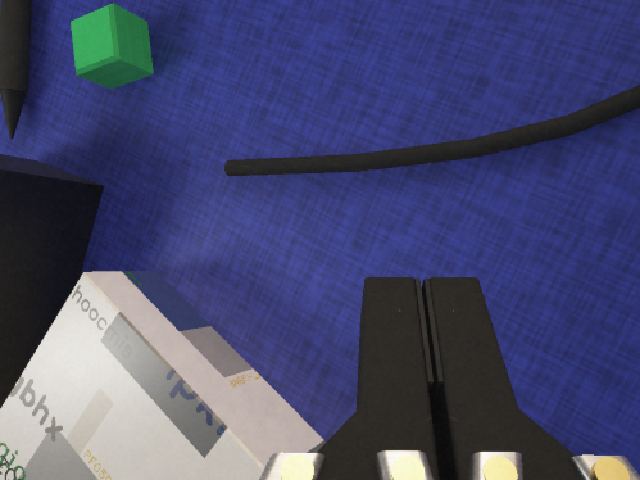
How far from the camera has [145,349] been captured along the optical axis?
7.68 inches

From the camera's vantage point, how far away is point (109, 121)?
25.8 cm

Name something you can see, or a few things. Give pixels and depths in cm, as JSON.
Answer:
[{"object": "marker", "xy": [16, 10], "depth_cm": 26.8}, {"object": "box", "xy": [126, 447], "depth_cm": 19.7}, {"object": "block", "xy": [112, 46], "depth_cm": 22.9}]

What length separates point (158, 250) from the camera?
0.245 metres

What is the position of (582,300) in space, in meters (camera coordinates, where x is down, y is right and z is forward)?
(0.018, 0.079, 0.180)

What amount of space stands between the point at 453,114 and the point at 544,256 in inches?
2.14

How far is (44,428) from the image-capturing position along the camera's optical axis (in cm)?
21.2

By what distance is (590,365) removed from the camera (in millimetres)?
179

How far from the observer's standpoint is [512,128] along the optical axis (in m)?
0.186

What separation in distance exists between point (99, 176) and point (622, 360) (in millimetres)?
213

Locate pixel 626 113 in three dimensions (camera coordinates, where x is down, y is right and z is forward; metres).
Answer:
(-0.037, 0.090, 0.178)

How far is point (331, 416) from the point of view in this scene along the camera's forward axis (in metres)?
0.211

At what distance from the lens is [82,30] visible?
235 mm
